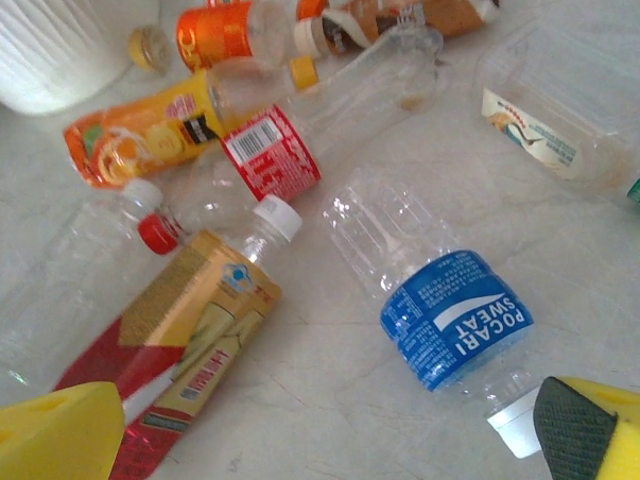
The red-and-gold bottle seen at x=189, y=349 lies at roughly 8.7 inches from the camera.
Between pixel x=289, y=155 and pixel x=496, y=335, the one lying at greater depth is pixel x=289, y=155.
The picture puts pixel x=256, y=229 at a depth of 10.4 inches.
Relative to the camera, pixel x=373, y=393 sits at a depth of 9.4 inches.
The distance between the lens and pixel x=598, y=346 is 8.6 inches.
